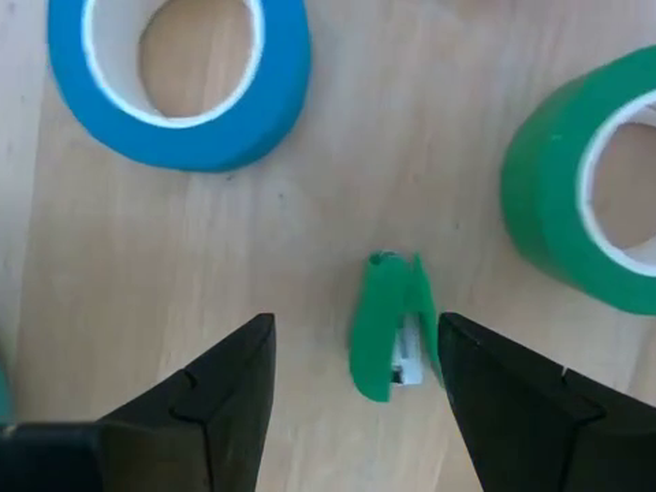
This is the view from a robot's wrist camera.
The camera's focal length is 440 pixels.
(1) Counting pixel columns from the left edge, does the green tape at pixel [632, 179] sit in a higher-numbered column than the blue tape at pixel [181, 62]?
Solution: yes
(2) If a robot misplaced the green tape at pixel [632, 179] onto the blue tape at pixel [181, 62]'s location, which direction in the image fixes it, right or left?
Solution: right
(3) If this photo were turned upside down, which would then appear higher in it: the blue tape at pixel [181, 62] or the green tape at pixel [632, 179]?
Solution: the green tape
